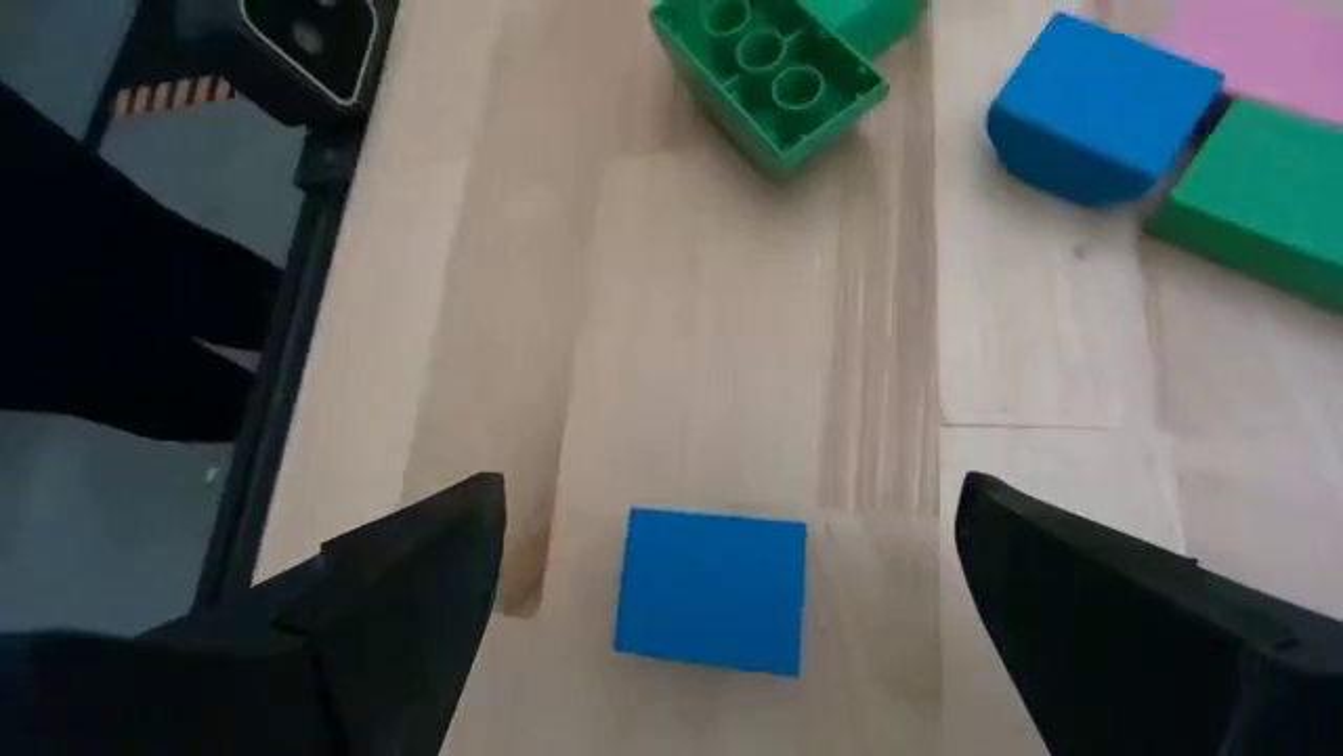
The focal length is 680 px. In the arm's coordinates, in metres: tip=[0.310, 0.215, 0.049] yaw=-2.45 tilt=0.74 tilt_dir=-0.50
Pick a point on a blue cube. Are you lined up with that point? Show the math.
Blue cube: at (714, 595)
Going straight down, the gripper lands at: (776, 520)
Error right in the image ≈ -0.014 m
Error up in the image ≈ -0.015 m
Image right, in the arm's axes = (cos(yaw), sin(yaw)) = (cos(-2.45), sin(-2.45)) = (-0.770, -0.638)
Image up, in the arm's axes = (-sin(yaw), cos(yaw)) = (0.638, -0.770)
Move = error right × image right + error up × image up = -0.014 × (-0.770, -0.638) + (-0.015) × (0.638, -0.770) = (0.001, 0.020) m
Goal = tip + move = (0.310, 0.215) + (0.001, 0.020) = (0.311, 0.235) m
Distance to move = √(0.001² + 0.020²) = 0.02002 m
Lined up (within 0.02 m)? 0.02002 ≥ 0.02, so no
